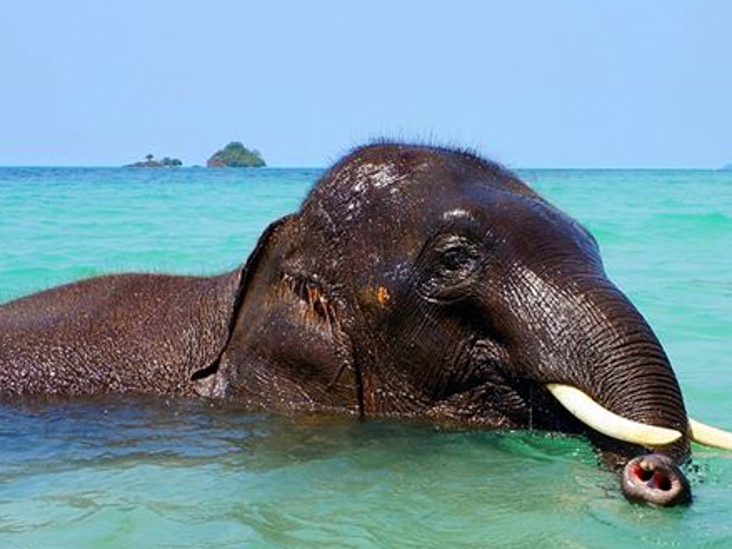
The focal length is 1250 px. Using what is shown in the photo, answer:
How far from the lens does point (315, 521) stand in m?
5.49

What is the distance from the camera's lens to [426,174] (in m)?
7.06

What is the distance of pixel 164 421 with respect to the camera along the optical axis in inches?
289

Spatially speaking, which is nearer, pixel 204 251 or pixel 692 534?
pixel 692 534

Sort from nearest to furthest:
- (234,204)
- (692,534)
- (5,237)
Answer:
(692,534), (5,237), (234,204)

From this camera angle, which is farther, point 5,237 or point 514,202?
point 5,237

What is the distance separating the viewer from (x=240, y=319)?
750 cm

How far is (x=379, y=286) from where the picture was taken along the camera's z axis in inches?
274

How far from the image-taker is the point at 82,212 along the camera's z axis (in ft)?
134

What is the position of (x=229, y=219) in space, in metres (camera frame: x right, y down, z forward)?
(-4.03, -1.62, 36.85)

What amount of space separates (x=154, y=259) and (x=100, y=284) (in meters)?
14.6

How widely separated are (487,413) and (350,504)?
1378 millimetres

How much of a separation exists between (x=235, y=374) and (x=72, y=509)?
1939 mm

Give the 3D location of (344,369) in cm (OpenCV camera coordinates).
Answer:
(-12, 54, 716)

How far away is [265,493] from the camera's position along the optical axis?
19.5 ft

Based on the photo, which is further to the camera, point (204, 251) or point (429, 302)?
point (204, 251)

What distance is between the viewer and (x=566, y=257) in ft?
21.0

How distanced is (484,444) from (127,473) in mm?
1886

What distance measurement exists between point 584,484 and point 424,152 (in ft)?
7.41

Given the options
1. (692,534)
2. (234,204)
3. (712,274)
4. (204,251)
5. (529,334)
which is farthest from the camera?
(234,204)

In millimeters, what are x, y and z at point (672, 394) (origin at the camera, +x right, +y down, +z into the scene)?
(1403, 550, 5769)

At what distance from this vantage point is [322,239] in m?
7.24

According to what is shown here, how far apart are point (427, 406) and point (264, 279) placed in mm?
1251
